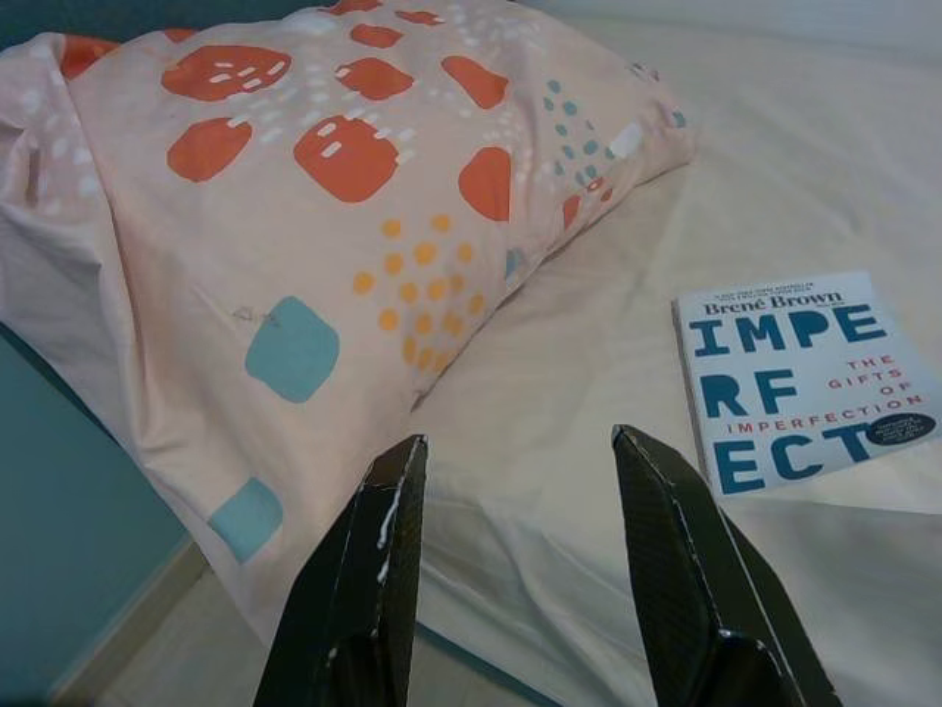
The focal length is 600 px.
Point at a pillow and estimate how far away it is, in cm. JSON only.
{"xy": [267, 221], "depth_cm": 35.1}
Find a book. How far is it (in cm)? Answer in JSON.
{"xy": [810, 383], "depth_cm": 39.7}
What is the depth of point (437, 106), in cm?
44.2
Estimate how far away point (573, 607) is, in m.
0.367
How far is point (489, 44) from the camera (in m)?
0.519
